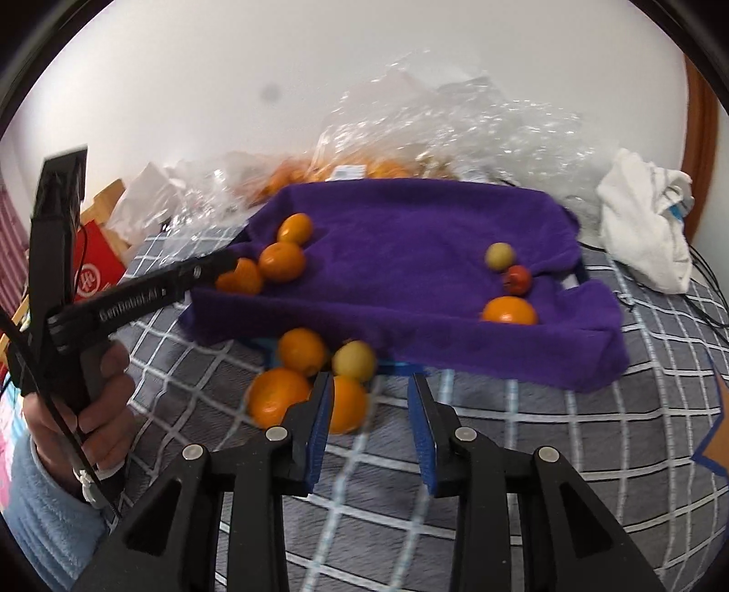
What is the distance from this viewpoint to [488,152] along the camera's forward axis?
1.035 ft

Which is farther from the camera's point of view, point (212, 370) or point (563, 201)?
point (563, 201)

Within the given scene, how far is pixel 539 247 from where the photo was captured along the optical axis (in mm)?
225

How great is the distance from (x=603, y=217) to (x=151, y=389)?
0.505 meters

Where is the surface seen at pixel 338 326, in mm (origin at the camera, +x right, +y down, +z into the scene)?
(-20, 10, 176)

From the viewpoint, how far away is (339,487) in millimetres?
129

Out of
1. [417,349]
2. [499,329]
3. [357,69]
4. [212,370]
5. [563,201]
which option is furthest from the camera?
[357,69]

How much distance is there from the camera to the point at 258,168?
0.378 m

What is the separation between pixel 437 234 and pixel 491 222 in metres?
0.067

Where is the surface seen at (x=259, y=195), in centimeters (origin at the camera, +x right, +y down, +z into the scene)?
(-16.9, -17.5, 37.6)

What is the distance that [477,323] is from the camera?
0.151 metres

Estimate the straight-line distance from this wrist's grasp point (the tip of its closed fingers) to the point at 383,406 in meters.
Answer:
0.040

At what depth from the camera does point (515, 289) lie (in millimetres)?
193

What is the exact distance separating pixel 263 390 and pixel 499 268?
199 millimetres

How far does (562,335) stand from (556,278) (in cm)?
8.7

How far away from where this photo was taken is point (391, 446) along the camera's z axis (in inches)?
5.66

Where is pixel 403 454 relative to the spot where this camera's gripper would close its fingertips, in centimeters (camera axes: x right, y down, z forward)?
(1.7, 4.3, 1.0)

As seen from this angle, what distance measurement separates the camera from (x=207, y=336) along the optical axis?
21.3 centimetres

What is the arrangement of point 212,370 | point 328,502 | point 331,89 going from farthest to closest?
point 331,89 → point 212,370 → point 328,502

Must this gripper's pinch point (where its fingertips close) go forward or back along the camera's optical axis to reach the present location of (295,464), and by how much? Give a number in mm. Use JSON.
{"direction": "back", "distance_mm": 61}

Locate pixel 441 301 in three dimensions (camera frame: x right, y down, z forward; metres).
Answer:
(0.053, -0.007, 0.207)

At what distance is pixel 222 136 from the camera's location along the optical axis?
459 mm

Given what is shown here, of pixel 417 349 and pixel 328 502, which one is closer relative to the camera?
pixel 328 502

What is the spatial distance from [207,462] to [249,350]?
15.3 centimetres

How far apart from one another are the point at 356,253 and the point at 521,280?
149mm

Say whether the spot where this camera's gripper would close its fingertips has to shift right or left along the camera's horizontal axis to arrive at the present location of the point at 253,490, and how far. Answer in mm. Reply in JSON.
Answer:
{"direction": "left", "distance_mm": 29}

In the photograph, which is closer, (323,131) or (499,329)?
(499,329)
